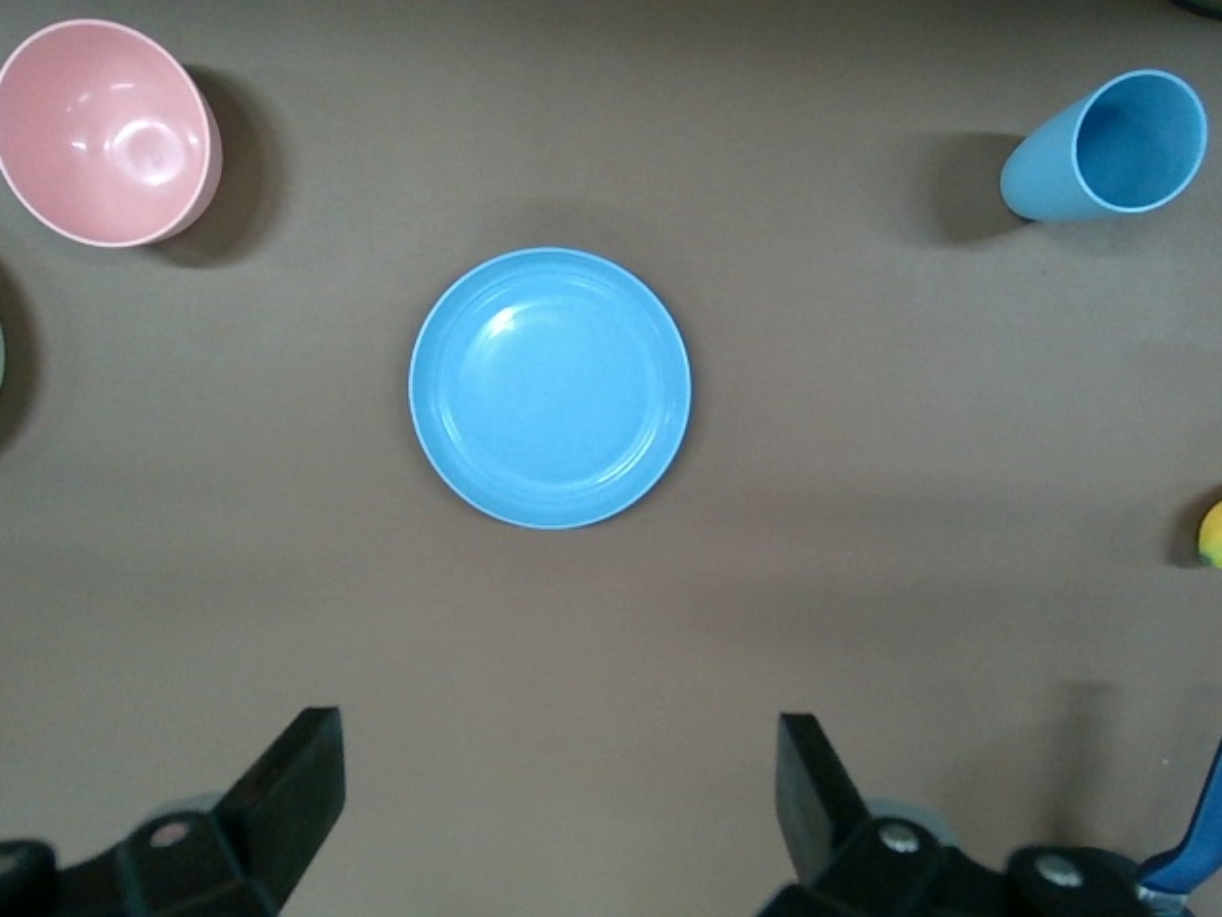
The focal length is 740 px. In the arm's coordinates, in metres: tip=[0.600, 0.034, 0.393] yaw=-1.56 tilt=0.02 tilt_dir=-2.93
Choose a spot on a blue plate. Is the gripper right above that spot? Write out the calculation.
Blue plate: at (548, 381)
Going straight down, the gripper lands at: (594, 472)
Offset right in the picture ≈ -0.032 m
Offset up in the picture ≈ 0.067 m
Picture right, in the arm's axes = (cos(yaw), sin(yaw)) = (cos(-1.56), sin(-1.56)) = (0.011, -1.000)
Picture up, in the arm's axes = (-sin(yaw), cos(yaw)) = (1.000, 0.011)
Move = offset right × picture right + offset up × picture up = -0.032 × (0.011, -1.000) + 0.067 × (1.000, 0.011) = (0.067, 0.033) m
Target = tip + move = (0.600, 0.034) + (0.067, 0.033) = (0.667, 0.067) m
Length of the move = √(0.067² + 0.033²) = 0.075 m
Lined up (within 0.02 m)? 0.075 ≥ 0.02, so no
